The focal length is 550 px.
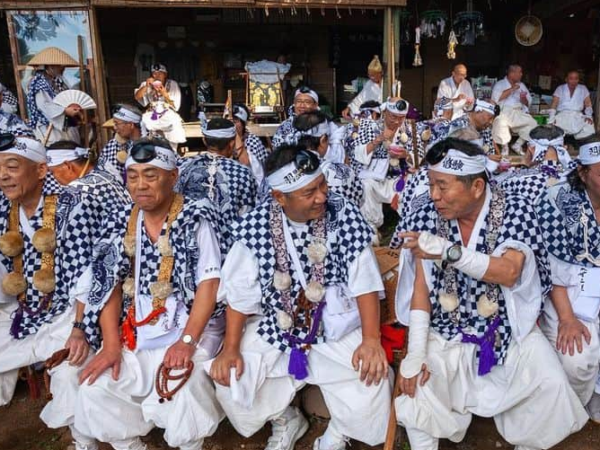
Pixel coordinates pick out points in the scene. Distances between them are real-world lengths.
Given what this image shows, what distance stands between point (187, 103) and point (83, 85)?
13.4 feet

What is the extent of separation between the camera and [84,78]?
8.05 m

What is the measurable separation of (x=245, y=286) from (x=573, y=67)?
12.1 metres

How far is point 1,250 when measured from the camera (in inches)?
132

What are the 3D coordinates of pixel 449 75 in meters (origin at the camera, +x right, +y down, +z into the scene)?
(3.50, -3.47, 12.71)

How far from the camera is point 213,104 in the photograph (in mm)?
11327

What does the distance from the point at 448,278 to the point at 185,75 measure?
416 inches

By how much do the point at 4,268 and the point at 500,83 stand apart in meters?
8.71

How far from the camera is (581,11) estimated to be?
1105 centimetres

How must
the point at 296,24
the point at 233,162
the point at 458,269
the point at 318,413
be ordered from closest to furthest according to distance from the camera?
the point at 458,269, the point at 318,413, the point at 233,162, the point at 296,24

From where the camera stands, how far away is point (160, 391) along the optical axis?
2.82m

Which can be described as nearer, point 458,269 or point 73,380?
point 458,269

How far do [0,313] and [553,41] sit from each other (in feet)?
41.1

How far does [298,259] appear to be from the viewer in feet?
9.63

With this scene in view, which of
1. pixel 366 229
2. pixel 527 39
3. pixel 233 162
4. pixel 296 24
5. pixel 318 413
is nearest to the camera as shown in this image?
pixel 366 229

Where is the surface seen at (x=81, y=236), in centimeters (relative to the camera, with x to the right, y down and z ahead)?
(-121, 7, 331)

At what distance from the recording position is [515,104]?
9.41 meters

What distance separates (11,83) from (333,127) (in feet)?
34.2

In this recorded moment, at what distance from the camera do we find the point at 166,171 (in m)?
3.07

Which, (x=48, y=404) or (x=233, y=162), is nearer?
(x=48, y=404)

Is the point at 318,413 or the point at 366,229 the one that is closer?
the point at 366,229

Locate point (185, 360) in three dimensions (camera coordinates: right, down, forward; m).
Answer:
(-0.57, 0.69, 2.90)

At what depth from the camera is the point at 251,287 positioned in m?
2.92
